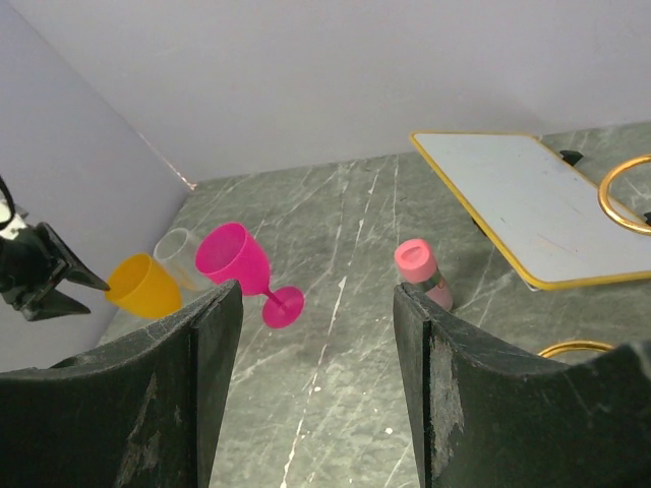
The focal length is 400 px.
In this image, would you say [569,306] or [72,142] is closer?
[569,306]

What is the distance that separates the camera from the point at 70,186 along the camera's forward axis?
776 mm

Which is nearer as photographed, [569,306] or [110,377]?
[110,377]

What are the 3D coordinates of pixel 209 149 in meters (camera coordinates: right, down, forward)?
(-0.279, -0.205, 0.898)

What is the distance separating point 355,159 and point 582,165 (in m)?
0.390

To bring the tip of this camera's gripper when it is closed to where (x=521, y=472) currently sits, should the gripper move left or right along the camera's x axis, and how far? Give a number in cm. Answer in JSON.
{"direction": "right", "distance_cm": 3.1}

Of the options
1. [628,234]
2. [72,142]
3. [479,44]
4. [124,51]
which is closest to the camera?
[628,234]

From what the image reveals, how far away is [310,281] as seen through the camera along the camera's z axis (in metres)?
0.646

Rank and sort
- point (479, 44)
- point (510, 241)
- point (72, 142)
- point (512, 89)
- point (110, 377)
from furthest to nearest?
1. point (72, 142)
2. point (512, 89)
3. point (479, 44)
4. point (510, 241)
5. point (110, 377)

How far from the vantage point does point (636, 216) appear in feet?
1.555

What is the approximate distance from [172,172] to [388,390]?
775mm

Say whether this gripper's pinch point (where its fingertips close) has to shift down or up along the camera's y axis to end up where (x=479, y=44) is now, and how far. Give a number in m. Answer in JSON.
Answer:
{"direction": "up", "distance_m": 0.287}

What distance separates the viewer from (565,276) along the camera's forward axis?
1.179ft

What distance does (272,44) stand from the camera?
637 mm

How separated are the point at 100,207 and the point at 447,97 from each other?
0.712m

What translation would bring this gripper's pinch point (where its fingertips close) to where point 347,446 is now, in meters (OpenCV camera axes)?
(0.020, 0.223, 0.315)

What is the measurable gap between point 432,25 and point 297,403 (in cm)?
54.0

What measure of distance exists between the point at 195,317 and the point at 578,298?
0.479m

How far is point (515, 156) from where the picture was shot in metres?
0.548

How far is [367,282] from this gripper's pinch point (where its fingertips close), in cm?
45.4

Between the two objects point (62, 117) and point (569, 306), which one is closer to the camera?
point (569, 306)

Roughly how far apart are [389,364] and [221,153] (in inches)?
24.33

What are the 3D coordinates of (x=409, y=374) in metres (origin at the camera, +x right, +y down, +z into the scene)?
(0.024, 0.041, 0.124)

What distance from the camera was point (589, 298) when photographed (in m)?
0.453

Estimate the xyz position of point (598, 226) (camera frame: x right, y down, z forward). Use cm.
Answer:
(29.3, -1.6, 43.7)

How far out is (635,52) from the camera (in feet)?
1.634

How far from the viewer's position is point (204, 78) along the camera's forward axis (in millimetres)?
733
